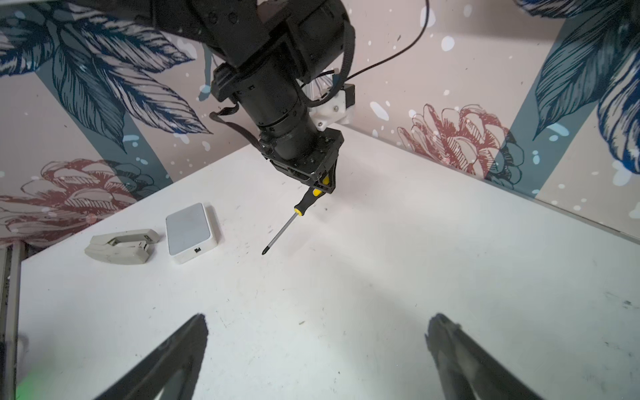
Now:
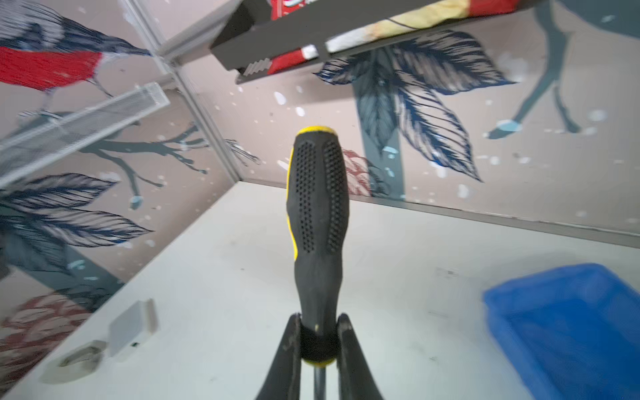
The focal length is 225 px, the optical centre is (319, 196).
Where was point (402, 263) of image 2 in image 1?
[551, 269]
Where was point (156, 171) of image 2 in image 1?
hidden
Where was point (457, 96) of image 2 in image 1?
out of view
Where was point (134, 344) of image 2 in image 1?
[196, 249]
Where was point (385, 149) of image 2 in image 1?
[551, 127]
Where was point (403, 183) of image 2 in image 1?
[547, 177]
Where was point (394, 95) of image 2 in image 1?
[631, 53]
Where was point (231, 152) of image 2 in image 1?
hidden
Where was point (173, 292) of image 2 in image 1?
[238, 207]
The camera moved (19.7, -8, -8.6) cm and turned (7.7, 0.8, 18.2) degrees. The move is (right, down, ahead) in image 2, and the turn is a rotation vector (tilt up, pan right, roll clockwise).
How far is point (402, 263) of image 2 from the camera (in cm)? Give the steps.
Match in image 1: (551, 269)
Lens distortion: small
Corrected for the turn = (551, 269) rotated by (-7.7, -0.8, -18.2) degrees = (568, 223)
Shift in x = 568 - 402 = 166 px
Pixels from centre = 568 - 319 = 249 px
Depth = (focal length * move right - pixels from centre * move ahead) / shift = (225 * 19.7 - 249 * (-8.6)) / 166 = (4432.5 - (-2141.4)) / 166 = 6573.9 / 166 = 39.6 cm
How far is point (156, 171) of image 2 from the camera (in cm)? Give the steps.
Match in image 1: hidden, so can't triangulate
Depth: about 68.6 cm
